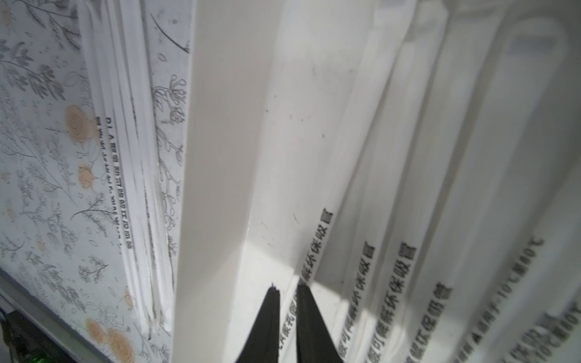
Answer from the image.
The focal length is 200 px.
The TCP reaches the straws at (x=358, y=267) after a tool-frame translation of three centimetres right, one centimetre up and one centimetre forward.
